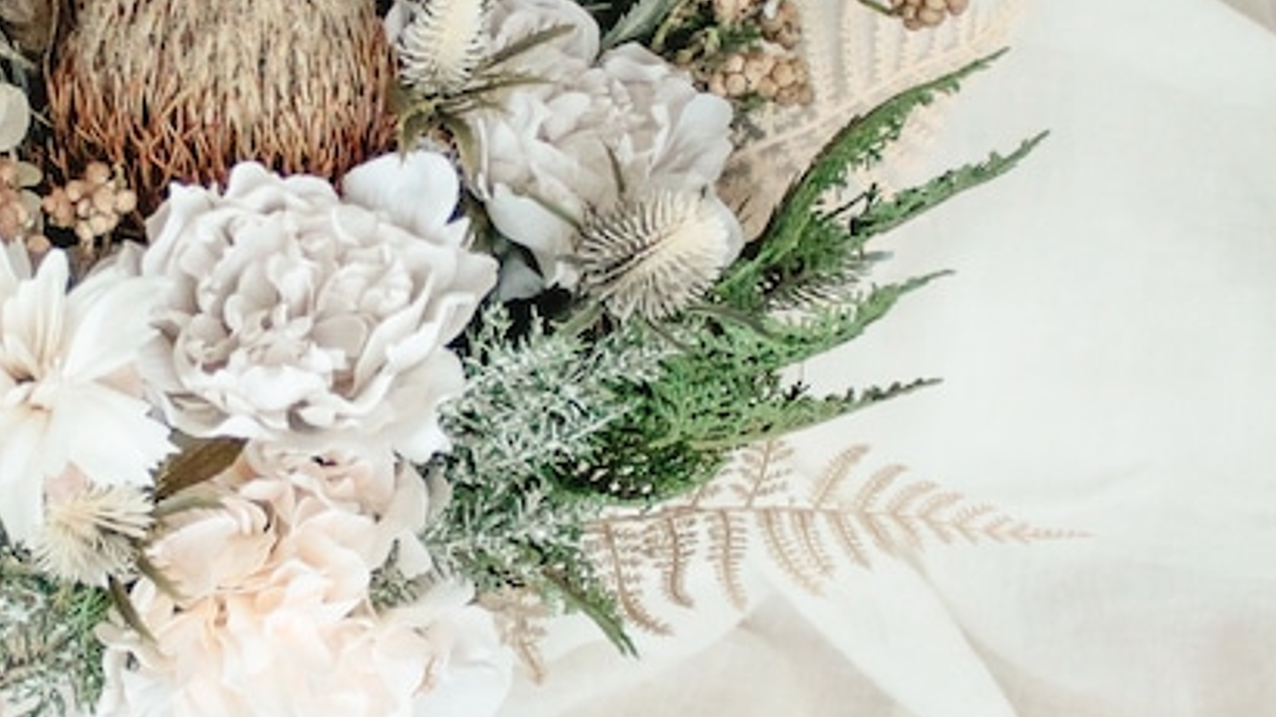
Question: Which lies at a shorter distance from the camera: point 982,225 or the banksia seed pod @ 221,54?
Answer: Looks like the banksia seed pod @ 221,54.

Question: Which is nearer in depth, point 1237,703 or point 606,128?
Answer: Point 606,128 is nearer.

Question: Estimate the distance that separates point 606,128 and the banksia seed pod @ 221,54.
Answer: Just about 8.7 cm.

Question: Distance from point 1113,656 to point 982,225?
Answer: The distance is about 14.6 cm.

Question: Determine whether point 1113,656 is positioned at a distance of less than 200 cm from the camera. Return a boolean.
Answer: true

